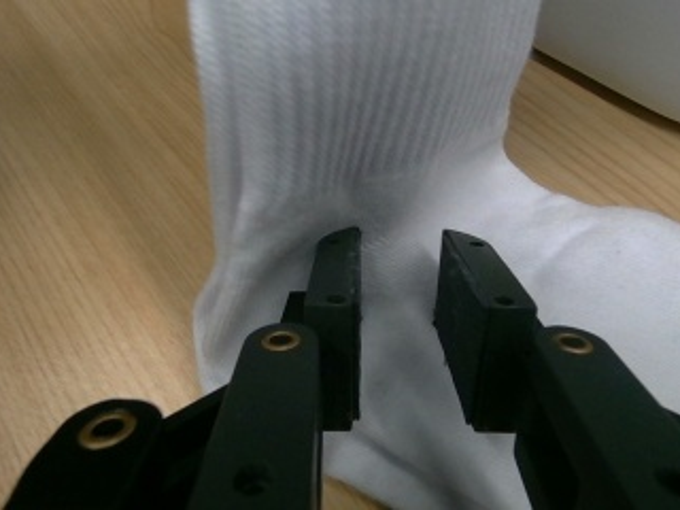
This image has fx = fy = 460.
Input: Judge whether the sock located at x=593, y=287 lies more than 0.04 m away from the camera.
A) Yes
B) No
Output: A) Yes
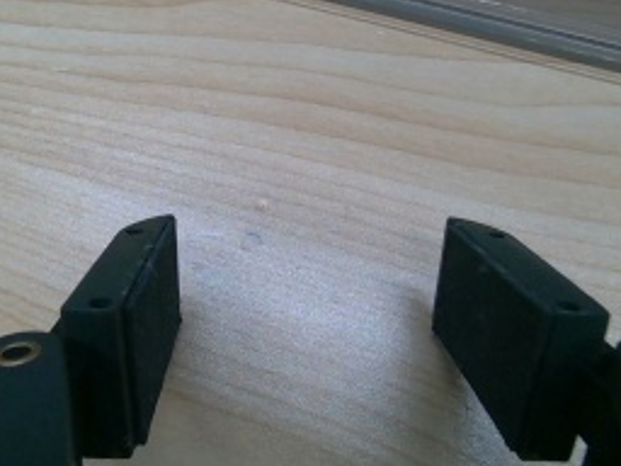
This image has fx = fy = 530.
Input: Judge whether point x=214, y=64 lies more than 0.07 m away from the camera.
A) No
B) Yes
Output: B) Yes
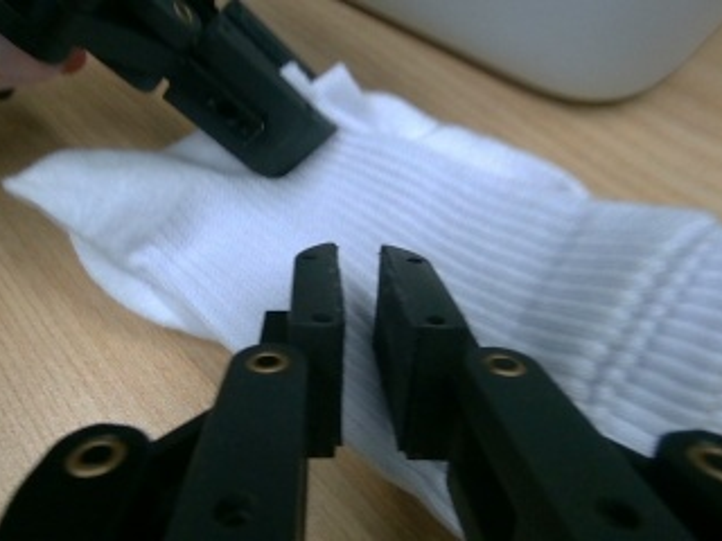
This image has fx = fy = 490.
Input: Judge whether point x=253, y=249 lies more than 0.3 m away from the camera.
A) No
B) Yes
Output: A) No
